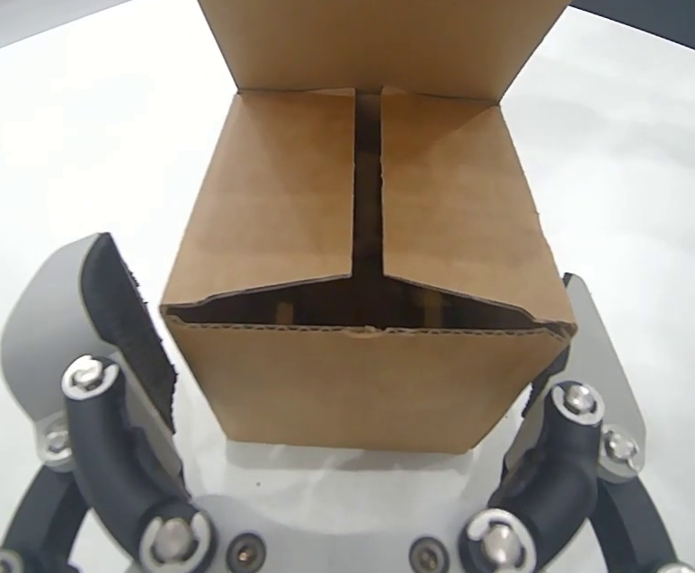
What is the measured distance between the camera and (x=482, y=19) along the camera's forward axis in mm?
92

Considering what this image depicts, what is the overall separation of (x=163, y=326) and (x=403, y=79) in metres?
0.131

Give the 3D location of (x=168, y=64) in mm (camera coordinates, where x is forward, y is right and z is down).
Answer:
(296, -131, -162)

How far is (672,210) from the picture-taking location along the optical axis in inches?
8.66

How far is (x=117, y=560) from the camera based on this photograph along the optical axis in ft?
0.416

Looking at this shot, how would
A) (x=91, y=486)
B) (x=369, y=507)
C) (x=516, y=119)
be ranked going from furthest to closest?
(x=516, y=119) > (x=369, y=507) > (x=91, y=486)

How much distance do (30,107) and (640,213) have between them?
37.1cm

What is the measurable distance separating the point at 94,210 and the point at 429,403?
190 mm

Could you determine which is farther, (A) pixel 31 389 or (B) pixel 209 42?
(B) pixel 209 42

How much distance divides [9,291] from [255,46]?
0.522ft

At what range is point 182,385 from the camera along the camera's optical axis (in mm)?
159

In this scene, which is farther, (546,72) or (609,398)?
(546,72)

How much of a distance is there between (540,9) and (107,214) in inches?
8.01

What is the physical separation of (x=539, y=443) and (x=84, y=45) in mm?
399

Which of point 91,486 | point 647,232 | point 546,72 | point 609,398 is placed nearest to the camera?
point 91,486

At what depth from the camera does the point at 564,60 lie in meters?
0.311

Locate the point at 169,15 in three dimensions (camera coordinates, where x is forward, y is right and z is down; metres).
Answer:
(0.342, -0.152, -0.231)

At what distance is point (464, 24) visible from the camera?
0.307ft

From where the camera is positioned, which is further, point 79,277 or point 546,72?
point 546,72

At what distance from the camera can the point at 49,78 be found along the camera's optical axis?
282 millimetres

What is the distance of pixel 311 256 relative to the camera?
0.300ft

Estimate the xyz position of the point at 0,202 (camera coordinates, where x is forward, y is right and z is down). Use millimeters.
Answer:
(211, -182, -43)

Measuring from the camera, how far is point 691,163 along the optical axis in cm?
24.4
